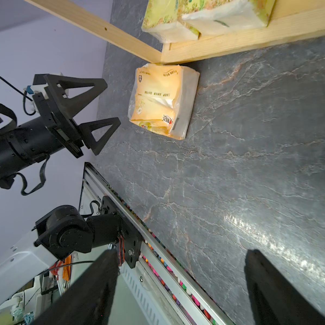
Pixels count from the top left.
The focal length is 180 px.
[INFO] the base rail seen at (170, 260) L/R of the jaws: left
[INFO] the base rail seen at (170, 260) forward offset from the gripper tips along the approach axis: 0.133 meters
